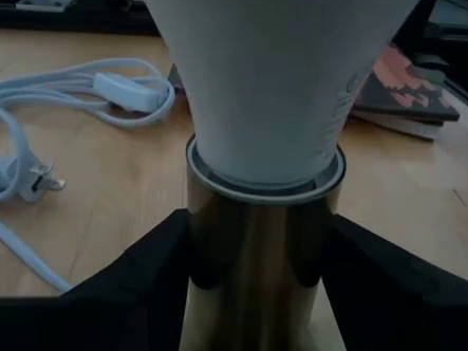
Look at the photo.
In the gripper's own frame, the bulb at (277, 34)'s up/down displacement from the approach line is 5.6 centimetres up.
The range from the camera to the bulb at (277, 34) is 4.8 centimetres.
